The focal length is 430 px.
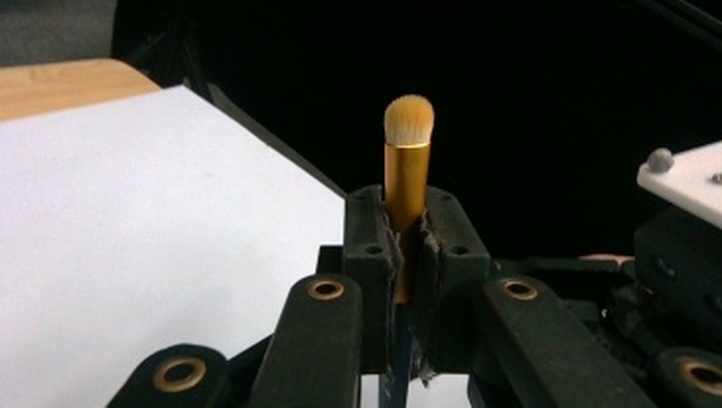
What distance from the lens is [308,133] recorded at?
124.2 centimetres

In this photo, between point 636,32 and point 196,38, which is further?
point 196,38

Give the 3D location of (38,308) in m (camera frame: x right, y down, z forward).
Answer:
(-0.184, 0.060, 0.240)

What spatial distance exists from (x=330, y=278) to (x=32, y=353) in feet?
0.760

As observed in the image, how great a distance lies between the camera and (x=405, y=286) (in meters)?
0.100

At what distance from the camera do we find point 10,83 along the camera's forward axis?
39.7 cm

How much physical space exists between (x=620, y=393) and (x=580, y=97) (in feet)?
3.215

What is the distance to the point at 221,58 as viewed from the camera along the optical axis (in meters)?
1.312

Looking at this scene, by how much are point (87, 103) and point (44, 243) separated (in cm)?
21.0

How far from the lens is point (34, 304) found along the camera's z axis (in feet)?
0.792

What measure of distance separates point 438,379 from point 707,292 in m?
0.234

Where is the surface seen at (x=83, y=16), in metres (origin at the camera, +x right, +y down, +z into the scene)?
(-1.137, -0.768, 1.741)

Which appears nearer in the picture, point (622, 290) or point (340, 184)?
point (622, 290)

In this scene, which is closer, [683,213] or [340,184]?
[683,213]

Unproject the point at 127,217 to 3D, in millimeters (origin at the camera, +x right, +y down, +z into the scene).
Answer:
(-174, 10, 316)

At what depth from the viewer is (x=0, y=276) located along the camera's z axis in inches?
9.60

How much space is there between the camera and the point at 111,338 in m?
0.246

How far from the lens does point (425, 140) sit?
0.092m

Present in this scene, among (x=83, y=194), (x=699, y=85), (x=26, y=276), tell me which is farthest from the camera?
(x=699, y=85)

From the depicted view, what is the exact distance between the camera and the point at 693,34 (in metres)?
0.787

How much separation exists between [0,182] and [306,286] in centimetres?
32.3

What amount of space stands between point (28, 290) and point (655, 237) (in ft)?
1.030

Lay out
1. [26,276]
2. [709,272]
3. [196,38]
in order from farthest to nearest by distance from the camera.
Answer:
1. [196,38]
2. [26,276]
3. [709,272]
